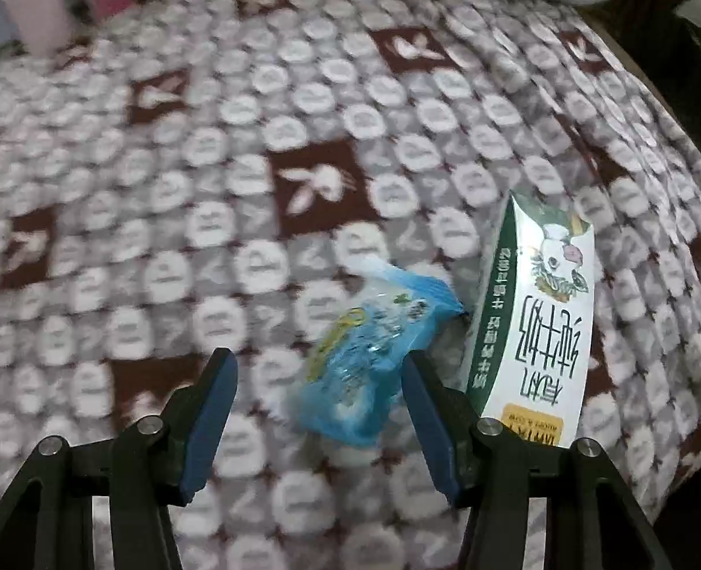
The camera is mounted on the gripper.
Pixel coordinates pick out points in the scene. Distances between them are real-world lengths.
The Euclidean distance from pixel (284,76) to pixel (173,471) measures 0.237 m.
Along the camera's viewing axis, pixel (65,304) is 0.150 m out.
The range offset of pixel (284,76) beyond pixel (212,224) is 0.039 m.
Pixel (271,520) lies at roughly 0.122 m from the camera.
